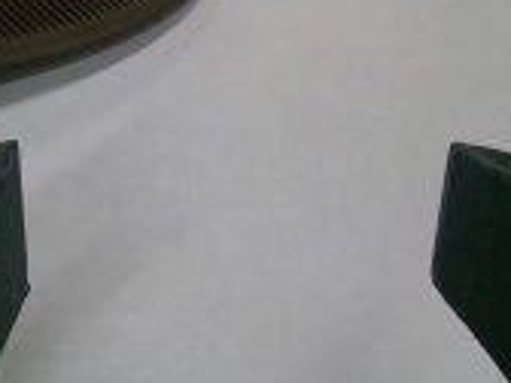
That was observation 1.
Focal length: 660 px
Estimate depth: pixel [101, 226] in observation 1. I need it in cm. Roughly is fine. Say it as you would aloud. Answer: Fifteen centimetres
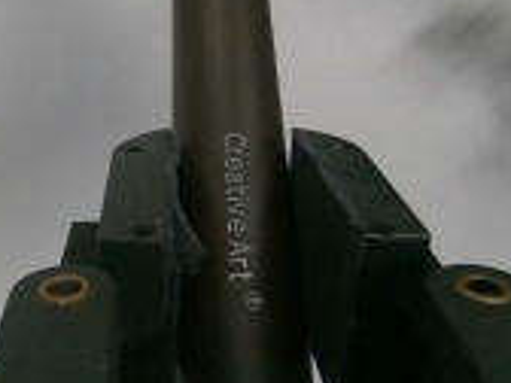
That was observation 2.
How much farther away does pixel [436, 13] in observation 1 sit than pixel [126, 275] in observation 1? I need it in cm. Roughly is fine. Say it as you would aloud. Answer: Twelve centimetres
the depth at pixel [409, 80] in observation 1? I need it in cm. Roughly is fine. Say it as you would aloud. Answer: Twenty-four centimetres
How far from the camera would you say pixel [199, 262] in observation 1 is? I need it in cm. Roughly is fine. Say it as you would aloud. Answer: Sixteen centimetres
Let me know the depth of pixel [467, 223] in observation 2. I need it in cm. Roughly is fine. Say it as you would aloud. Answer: Twenty-eight centimetres
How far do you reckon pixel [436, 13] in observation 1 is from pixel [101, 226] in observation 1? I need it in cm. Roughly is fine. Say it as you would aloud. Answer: Eighteen centimetres
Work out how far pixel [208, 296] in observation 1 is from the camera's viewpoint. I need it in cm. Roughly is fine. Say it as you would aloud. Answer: Sixteen centimetres
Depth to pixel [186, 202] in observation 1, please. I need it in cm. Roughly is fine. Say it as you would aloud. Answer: Seventeen centimetres
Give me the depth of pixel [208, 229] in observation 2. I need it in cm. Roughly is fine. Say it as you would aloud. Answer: Nine centimetres
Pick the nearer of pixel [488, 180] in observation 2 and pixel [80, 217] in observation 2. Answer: Pixel [80, 217] in observation 2
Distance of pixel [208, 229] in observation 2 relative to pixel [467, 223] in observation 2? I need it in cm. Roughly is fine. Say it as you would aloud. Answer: Twenty-one centimetres
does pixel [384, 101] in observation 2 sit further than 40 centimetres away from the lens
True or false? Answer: False
